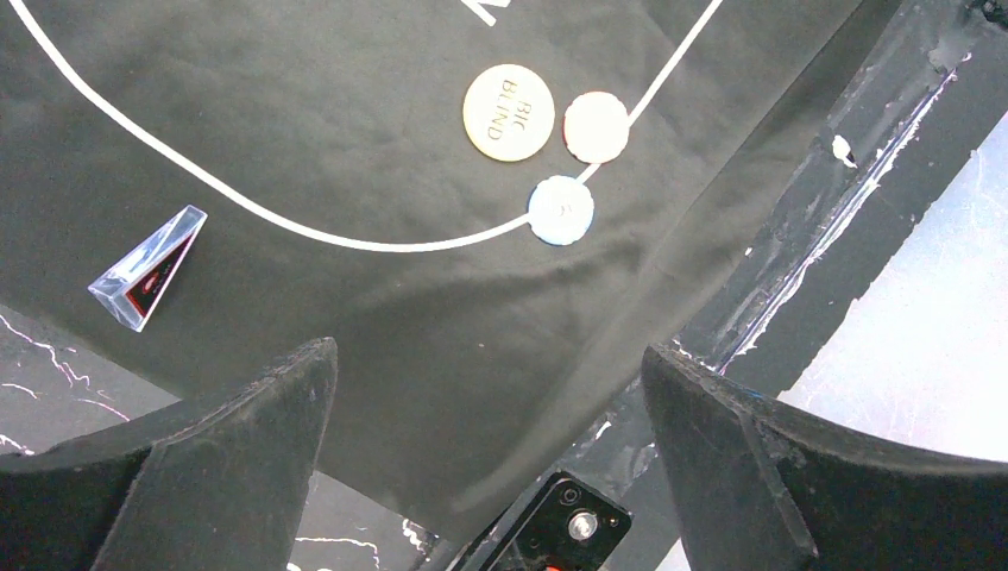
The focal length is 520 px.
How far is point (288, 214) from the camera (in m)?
0.271
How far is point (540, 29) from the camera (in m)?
0.278
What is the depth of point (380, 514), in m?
0.316
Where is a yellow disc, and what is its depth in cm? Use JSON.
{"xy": [509, 113], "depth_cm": 28.0}
